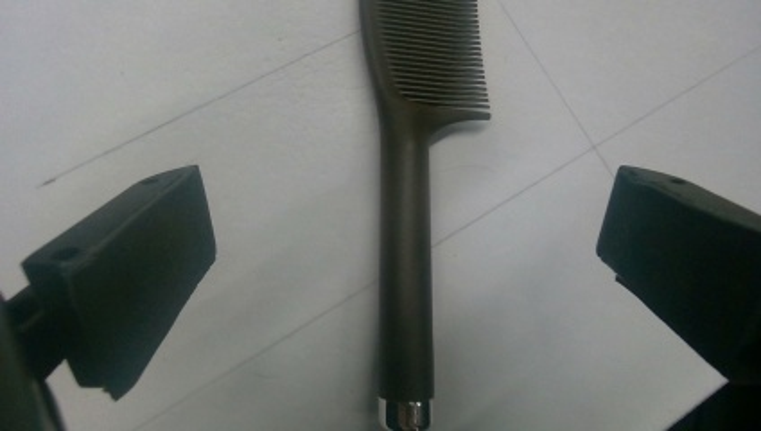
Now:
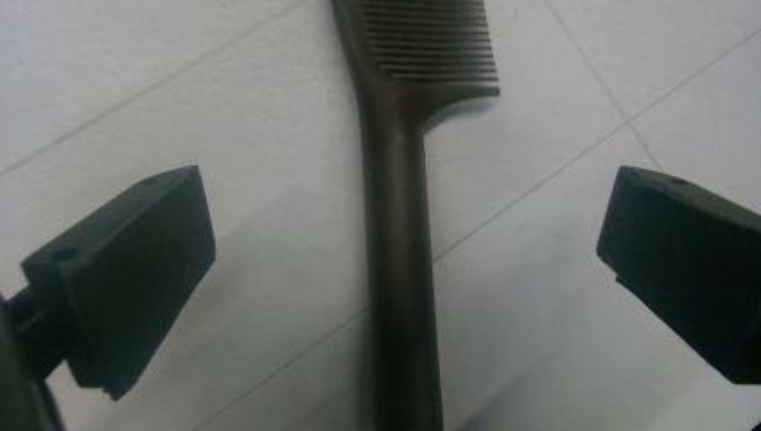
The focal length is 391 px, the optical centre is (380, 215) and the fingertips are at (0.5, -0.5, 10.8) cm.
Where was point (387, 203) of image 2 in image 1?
[397, 196]
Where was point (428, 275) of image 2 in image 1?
[427, 260]
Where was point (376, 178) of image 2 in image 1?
[389, 177]
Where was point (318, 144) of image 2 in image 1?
[345, 149]
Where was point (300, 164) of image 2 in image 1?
[330, 163]
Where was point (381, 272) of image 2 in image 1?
[389, 250]
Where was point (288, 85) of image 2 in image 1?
[324, 102]
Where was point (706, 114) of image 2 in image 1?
[658, 144]
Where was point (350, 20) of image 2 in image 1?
[376, 54]
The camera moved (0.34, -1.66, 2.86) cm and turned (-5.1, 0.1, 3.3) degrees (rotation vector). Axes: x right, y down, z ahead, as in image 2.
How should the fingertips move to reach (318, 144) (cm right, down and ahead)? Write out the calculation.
In image 1: (345, 149)
Lens distortion: small
Corrected for the turn = (345, 149) rotated by (5.1, -0.1, -3.3) degrees = (339, 115)
Parallax in y = 115 - 144 = -29 px
Pixels from centre = 115 - 215 = -100 px
Depth = (focal length * move down - pixels from centre * move ahead) / parallax = (391 * (-1.66) - (-100) * 2.86) / (-29) = (-649.06 - (-286)) / (-29) = -363.06 / (-29) = 12.5 cm
Right of the camera = (x - centre x) * depth / focal length = (318 - 380) * 12.5 / 391 = -2.0 cm
Down from the camera = (y - centre y) * depth / focal length = (144 - 215) * 12.5 / 391 = -2.3 cm
Offset = (right, down, depth) - fingertips = (-2.0, -2.3, 12.5) - (0.5, -0.5, 10.8) = (-2.5, -1.8, 1.7) cm
Between the fingers? no
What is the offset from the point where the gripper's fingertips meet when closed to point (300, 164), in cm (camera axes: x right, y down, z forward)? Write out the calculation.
In image 1: (330, 163)
Lens distortion: small
Corrected for the turn = (330, 163) rotated by (5.1, -0.1, -3.3) degrees = (325, 130)
Parallax in y = 130 - 164 = -34 px
Pixels from centre = 130 - 215 = -85 px
Depth = (focal length * move down - pixels from centre * move ahead) / parallax = (391 * (-1.66) - (-85) * 2.86) / (-34) = (-649.06 - (-243.1)) / (-34) = -405.96 / (-34) = 11.9 cm
Right of the camera = (x - centre x) * depth / focal length = (300 - 380) * 11.9 / 391 = -2.4 cm
Down from the camera = (y - centre y) * depth / focal length = (164 - 215) * 11.9 / 391 = -1.6 cm
Offset = (right, down, depth) - fingertips = (-2.4, -1.6, 11.9) - (0.5, -0.5, 10.8) = (-2.9, -1.1, 1.1) cm
Between the fingers? maybe
